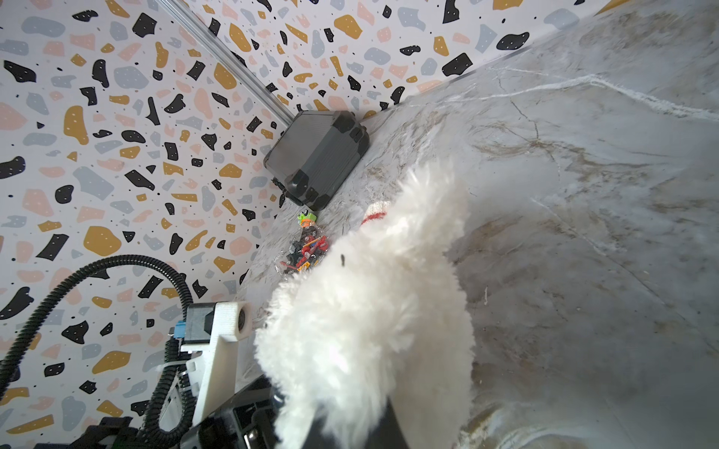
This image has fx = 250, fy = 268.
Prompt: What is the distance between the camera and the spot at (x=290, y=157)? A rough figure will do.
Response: 633 millimetres.

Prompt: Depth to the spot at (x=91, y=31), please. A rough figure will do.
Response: 570 millimetres.

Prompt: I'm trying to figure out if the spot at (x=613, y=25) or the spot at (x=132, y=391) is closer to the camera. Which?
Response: The spot at (x=613, y=25).

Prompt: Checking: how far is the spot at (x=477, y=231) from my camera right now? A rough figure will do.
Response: 312 millimetres.

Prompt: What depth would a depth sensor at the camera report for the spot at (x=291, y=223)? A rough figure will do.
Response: 671 millimetres.

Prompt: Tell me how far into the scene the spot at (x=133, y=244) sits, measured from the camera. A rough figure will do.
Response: 605 millimetres.

